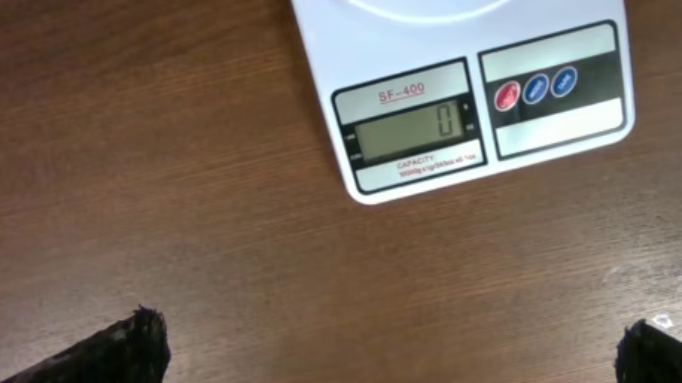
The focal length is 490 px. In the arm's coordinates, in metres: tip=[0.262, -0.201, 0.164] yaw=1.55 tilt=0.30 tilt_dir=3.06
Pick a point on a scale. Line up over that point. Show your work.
Scale: pixel (444, 100)
Spot straight below the gripper: (394, 194)
Gap right in the image ≈ 0.024 m
Gap up in the image ≈ 0.049 m
Image right, in the arm's axes = (cos(yaw), sin(yaw)) = (cos(1.55), sin(1.55)) = (0.021, 1.000)
Image up, in the arm's axes = (-sin(yaw), cos(yaw)) = (-1.000, 0.021)
Move = gap right × image right + gap up × image up = 0.024 × (0.021, 1.000) + 0.049 × (-1.000, 0.021) = (-0.048, 0.025) m
Goal = tip + move = (0.262, -0.201) + (-0.048, 0.025) = (0.214, -0.176) m
Length of the move = √((-0.048)² + 0.025²) = 0.054 m
Lined up before the move (within 0.02 m)? 0.054 ≥ 0.02, so no
